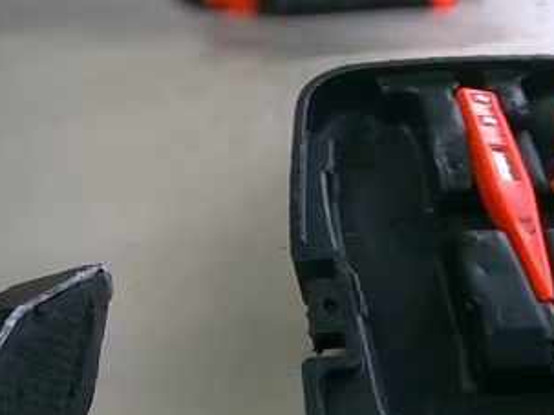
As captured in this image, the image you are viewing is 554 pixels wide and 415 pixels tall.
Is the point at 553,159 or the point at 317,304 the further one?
the point at 553,159

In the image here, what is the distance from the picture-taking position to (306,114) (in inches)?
10.39

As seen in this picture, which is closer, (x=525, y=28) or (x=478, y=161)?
(x=478, y=161)

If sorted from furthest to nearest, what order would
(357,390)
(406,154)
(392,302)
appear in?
(406,154) > (392,302) > (357,390)

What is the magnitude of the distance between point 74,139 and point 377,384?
169 millimetres

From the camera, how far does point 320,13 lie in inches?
14.05

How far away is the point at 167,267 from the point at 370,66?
0.112m

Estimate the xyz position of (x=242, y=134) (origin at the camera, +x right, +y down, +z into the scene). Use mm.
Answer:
(-14, -30, 297)

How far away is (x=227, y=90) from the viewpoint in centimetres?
31.6

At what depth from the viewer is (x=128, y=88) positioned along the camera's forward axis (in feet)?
1.050

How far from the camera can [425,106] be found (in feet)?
0.911

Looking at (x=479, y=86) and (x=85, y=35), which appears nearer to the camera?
(x=479, y=86)

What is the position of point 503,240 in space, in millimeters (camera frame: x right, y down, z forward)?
(72, 10, 225)

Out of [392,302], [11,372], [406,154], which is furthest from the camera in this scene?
[406,154]

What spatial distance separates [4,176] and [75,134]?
1.31 inches

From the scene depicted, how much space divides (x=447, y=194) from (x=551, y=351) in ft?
0.229

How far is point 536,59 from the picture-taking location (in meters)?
0.285

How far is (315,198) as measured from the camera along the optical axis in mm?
239

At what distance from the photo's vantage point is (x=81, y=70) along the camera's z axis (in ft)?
1.089

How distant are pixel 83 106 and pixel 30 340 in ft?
0.822

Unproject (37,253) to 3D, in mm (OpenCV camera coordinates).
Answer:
(-84, 16, 259)

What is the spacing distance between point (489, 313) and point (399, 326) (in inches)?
1.11

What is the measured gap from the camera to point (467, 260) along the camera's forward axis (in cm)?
22.2
